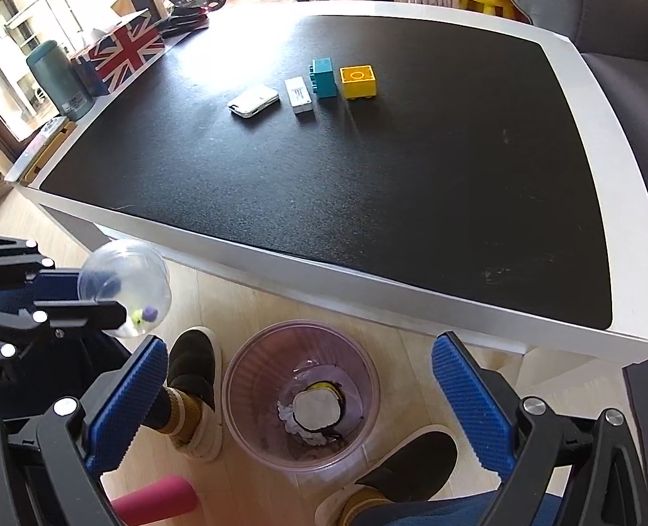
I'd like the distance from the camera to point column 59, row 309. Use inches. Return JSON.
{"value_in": 4.9}

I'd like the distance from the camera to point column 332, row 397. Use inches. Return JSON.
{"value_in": 21.7}

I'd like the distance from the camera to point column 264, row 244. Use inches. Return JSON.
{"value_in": 8.9}

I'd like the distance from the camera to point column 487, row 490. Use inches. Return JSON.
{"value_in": 17.6}

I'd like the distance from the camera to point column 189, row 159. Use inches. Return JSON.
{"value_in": 11.3}

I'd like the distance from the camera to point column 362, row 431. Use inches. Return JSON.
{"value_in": 14.6}

